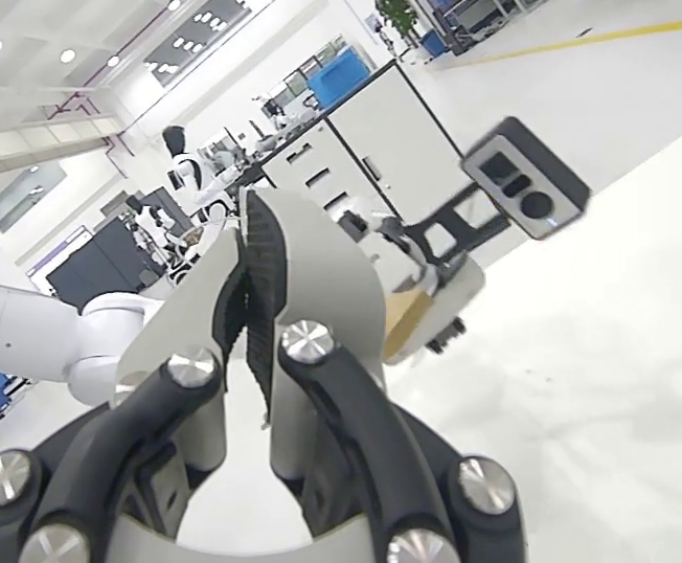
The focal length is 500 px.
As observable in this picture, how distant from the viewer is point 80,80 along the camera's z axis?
221.76 inches

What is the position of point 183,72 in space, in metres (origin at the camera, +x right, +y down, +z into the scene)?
(-1.811, -2.534, 5.624)

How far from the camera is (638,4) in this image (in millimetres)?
3894

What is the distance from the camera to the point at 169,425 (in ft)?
0.26

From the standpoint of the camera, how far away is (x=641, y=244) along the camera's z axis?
1.739 feet

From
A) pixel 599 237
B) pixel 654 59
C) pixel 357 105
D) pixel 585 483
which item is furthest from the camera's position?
pixel 654 59

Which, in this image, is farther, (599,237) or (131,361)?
(599,237)

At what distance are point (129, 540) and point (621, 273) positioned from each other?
535 millimetres

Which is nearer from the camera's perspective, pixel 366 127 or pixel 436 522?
pixel 436 522

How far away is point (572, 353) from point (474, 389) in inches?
3.56

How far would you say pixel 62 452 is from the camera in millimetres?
73

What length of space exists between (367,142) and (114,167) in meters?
4.24

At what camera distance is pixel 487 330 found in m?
0.58

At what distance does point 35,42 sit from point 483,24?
17.184 ft

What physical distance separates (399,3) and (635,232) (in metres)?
6.38

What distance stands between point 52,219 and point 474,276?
20.099 feet

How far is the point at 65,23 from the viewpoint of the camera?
4.68 meters

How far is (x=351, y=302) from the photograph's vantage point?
101mm

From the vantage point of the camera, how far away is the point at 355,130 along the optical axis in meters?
2.31

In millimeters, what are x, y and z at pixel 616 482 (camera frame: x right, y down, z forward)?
(170, 124, 359)

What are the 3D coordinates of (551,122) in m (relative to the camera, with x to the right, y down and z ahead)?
(1.221, -0.926, 3.107)

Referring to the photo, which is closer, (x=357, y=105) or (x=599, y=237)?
(x=599, y=237)

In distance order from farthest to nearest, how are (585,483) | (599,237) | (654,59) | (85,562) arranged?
(654,59) → (599,237) → (585,483) → (85,562)
